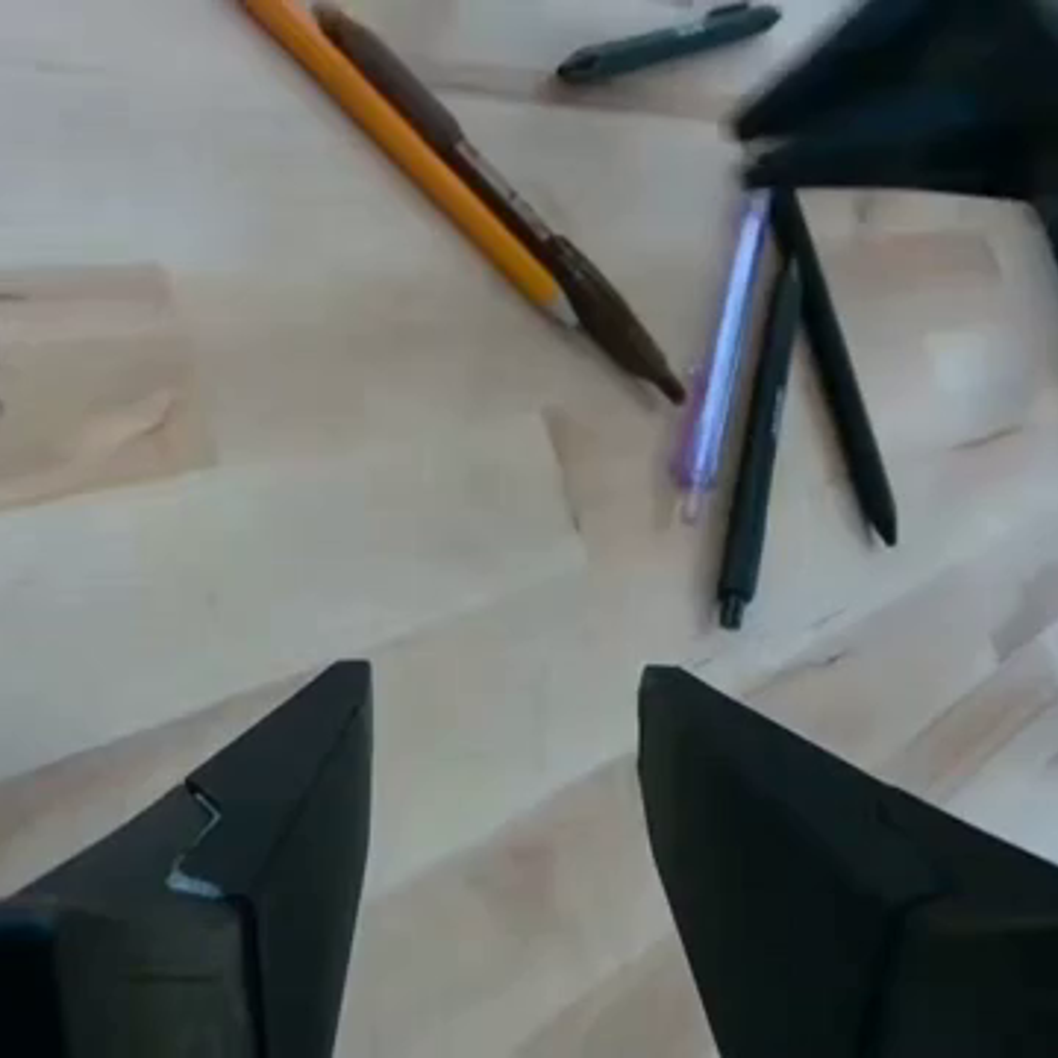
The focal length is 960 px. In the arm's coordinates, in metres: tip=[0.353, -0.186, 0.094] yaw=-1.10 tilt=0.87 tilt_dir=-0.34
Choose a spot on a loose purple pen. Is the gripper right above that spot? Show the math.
Loose purple pen: pixel (724, 336)
Where the gripper would land: (169, 716)
Gap right in the picture ≈ 0.178 m
Gap up in the picture ≈ 0.122 m
Picture right, in the arm's axes = (cos(yaw), sin(yaw)) = (cos(-1.10), sin(-1.10)) = (0.454, -0.891)
Picture up, in the arm's axes = (-sin(yaw), cos(yaw)) = (0.891, 0.454)
Move = gap right × picture right + gap up × picture up = 0.178 × (0.454, -0.891) + 0.122 × (0.891, 0.454) = (0.190, -0.103) m
Target = tip + move = (0.353, -0.186) + (0.190, -0.103) = (0.543, -0.289) m
Distance to move = √(0.190² + (-0.103)²) = 0.216 m
Lined up (within 0.02 m)? 0.216 ≥ 0.02, so no
